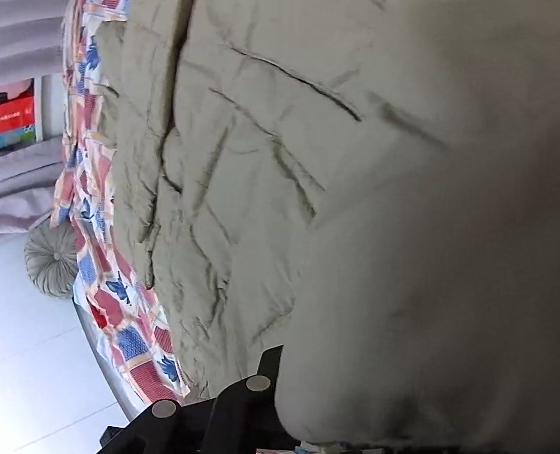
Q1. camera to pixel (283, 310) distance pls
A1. Around 6.9 in

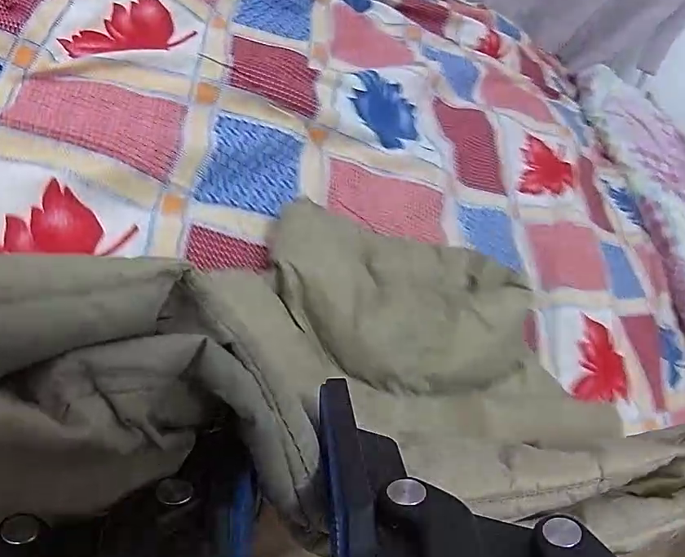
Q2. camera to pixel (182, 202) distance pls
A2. Around 15.6 in

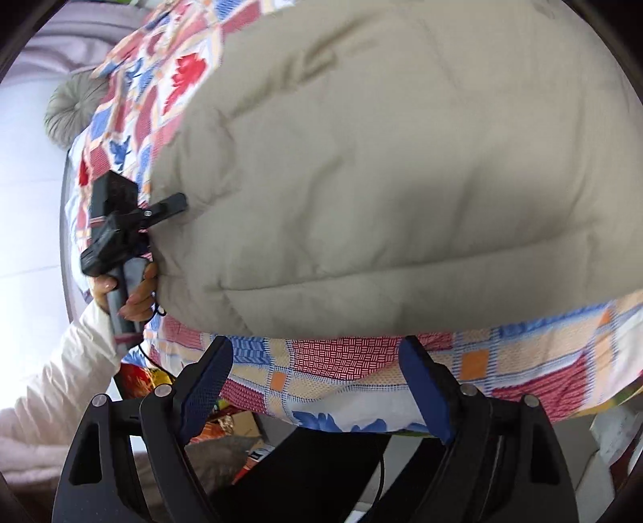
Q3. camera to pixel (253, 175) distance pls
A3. Around 5.6 in

